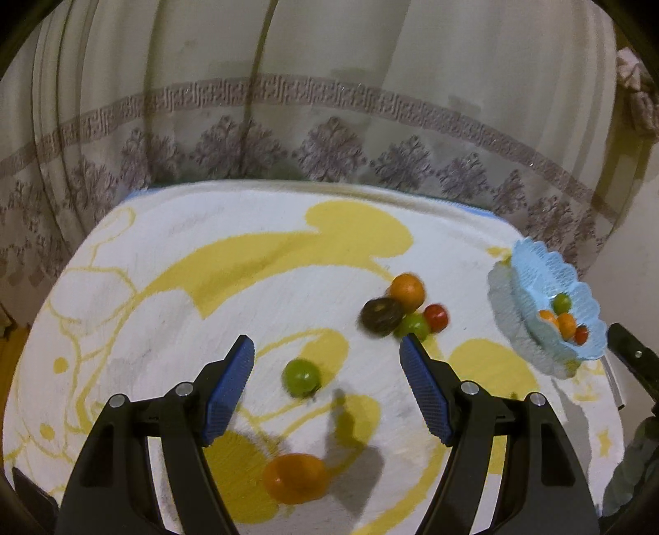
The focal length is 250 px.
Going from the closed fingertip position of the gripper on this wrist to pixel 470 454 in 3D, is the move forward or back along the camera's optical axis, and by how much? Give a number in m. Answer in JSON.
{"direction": "back", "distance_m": 0.087}

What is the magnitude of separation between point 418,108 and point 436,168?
14.3 cm

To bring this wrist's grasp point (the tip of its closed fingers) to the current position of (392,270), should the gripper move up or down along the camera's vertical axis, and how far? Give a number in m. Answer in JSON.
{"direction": "up", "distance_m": 0.036}

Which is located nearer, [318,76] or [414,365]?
[414,365]

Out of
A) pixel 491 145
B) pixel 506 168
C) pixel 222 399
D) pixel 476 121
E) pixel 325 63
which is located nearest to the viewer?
pixel 222 399

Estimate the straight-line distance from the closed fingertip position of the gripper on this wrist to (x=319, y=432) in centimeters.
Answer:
8.8

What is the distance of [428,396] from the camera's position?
0.078 metres

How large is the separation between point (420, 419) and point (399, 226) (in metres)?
0.272

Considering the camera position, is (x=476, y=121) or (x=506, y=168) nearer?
(x=476, y=121)

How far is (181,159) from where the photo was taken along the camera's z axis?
1.258ft

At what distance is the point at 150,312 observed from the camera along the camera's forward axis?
194 mm

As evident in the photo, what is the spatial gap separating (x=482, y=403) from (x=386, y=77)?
456 mm

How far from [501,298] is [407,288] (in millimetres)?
159

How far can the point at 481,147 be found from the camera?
417mm

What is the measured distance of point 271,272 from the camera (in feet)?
0.848

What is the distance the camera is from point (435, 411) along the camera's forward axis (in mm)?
71

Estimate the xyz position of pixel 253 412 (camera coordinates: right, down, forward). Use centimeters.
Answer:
(-5.4, 10.4, 16.0)

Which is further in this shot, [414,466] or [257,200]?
[257,200]

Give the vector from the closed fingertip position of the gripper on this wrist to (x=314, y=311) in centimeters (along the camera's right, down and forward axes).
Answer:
(-1.2, 0.3, 10.5)

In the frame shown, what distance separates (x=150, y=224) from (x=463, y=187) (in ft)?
1.981

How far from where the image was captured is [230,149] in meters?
0.398

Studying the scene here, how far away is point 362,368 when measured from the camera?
7.98 inches

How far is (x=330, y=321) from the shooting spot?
231 mm

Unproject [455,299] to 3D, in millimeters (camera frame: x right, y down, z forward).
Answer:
(151, 33, 271)

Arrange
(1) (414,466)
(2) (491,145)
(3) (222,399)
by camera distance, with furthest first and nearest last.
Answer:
1. (2) (491,145)
2. (1) (414,466)
3. (3) (222,399)

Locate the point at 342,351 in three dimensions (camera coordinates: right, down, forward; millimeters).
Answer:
(14, 69, 212)

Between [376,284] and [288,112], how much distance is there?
305mm
